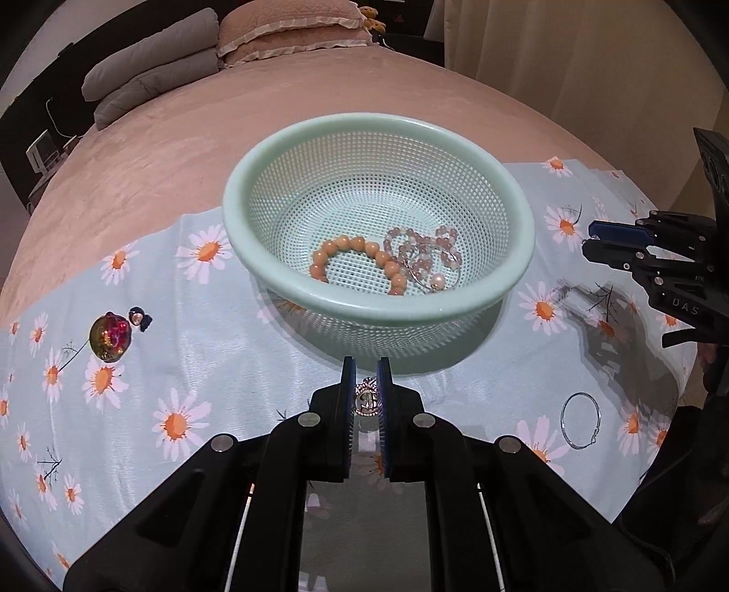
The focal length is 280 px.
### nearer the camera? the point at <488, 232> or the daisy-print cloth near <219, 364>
the daisy-print cloth near <219, 364>

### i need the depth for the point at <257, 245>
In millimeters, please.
131 millimeters

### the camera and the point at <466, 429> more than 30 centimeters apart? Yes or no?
no

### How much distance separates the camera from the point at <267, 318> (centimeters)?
19.0 centimeters

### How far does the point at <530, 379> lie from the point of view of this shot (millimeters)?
176 millimeters

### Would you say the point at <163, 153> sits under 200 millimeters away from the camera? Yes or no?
no

